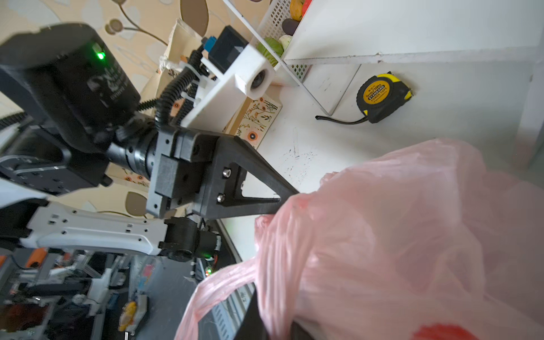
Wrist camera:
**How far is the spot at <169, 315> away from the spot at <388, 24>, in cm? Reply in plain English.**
Measured in 3D, the distance from the spot at <169, 315> to the spot at <388, 24> is 78.9 cm.

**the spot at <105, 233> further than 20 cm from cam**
yes

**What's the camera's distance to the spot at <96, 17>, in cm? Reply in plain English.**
In camera coordinates, the spot at <96, 17> has a depth of 48.3 cm.

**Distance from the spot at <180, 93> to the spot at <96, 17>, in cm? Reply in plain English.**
The 3D distance between the spot at <96, 17> and the spot at <180, 93> comes to 58.9 cm.

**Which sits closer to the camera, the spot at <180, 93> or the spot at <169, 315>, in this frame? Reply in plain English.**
Of the spot at <180, 93> and the spot at <169, 315>, the lower depth value goes to the spot at <180, 93>.

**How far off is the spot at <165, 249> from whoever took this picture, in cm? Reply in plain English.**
The distance between the camera and the spot at <165, 249> comes out to 40.2 cm.

